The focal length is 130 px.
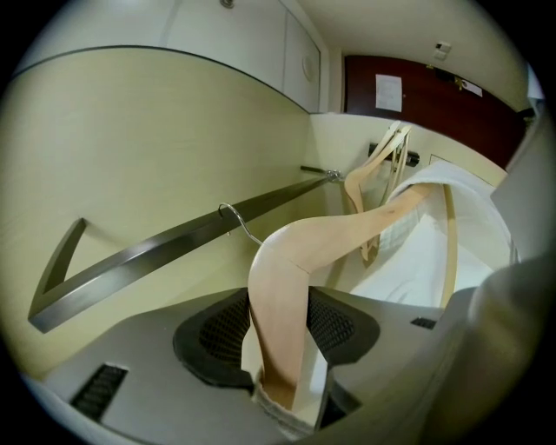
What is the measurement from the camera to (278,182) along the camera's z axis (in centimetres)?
51.3

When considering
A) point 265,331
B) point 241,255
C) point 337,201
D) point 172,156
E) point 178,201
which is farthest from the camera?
point 337,201

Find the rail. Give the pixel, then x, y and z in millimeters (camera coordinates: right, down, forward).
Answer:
(174,243), at (-75, 18, 83)

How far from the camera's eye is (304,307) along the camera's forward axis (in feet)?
0.270

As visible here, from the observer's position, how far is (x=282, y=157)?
1.583 feet

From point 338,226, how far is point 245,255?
41.4 cm

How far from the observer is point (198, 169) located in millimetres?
250

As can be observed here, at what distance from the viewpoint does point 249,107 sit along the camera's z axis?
28.5 centimetres

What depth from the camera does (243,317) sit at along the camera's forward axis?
0.079 metres

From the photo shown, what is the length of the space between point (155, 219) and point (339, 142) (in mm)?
717

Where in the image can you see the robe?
[434, 252]

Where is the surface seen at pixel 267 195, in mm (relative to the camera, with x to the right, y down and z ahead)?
(-11, -33, 178)

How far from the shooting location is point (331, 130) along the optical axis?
1.707ft

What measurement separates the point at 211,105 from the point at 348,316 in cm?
37.5

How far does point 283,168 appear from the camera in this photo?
0.512 metres

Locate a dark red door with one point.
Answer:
[434,96]

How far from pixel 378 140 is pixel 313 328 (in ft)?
2.225

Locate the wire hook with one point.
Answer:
[239, 217]

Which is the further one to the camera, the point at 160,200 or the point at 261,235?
the point at 261,235

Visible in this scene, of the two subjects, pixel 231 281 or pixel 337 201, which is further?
pixel 337 201

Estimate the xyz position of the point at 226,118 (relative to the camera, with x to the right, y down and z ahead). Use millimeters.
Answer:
(-114, -238, 252)
